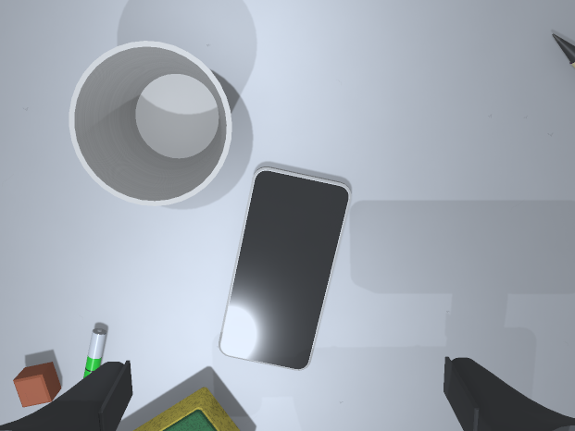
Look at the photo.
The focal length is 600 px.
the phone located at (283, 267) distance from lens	428 mm
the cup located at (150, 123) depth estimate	409 mm
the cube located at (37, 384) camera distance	433 mm
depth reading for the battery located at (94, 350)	440 mm
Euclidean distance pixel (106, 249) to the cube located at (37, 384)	111 mm
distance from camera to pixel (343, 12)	397 mm
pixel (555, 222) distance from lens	429 mm
